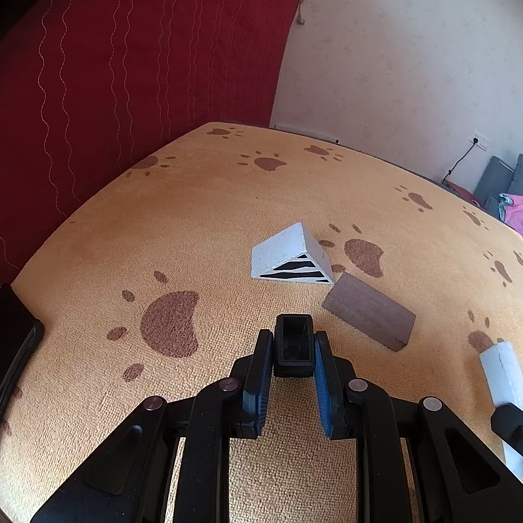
Of the dark brown block seen at 369,316 and the orange cloth seen at 210,209, the lower depth value goes to the dark brown block.
The real width of the small black hollow block seen at 294,342 is roughly 0.019 metres.
From where the picture was taken, the small black hollow block seen at 294,342 is about 0.115 metres away.
